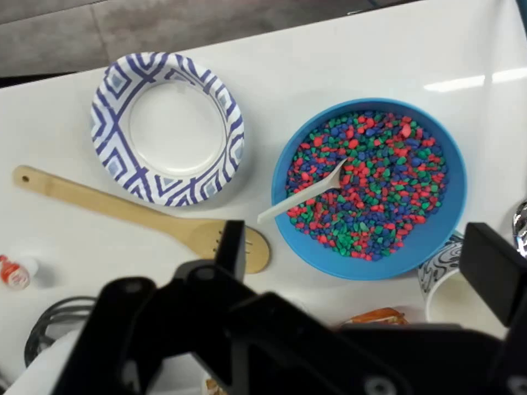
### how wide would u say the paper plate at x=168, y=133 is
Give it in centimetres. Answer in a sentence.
The real-world width of the paper plate at x=168, y=133 is close to 14.9 cm.

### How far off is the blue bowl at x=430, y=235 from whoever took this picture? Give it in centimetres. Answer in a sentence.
The estimated depth of the blue bowl at x=430, y=235 from the camera is 38.7 cm.

